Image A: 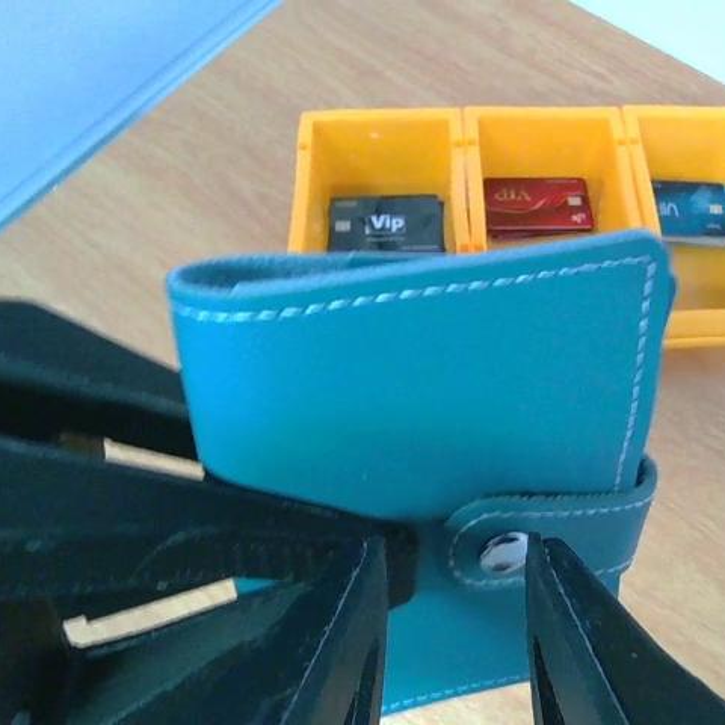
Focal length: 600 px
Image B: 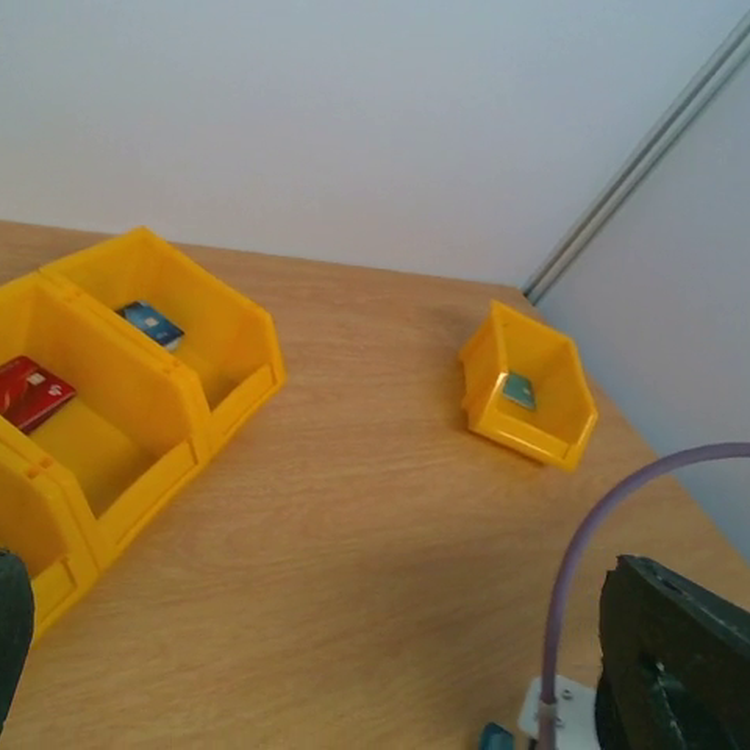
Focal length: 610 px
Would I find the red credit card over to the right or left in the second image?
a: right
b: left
b
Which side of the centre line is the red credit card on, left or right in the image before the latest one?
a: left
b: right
b
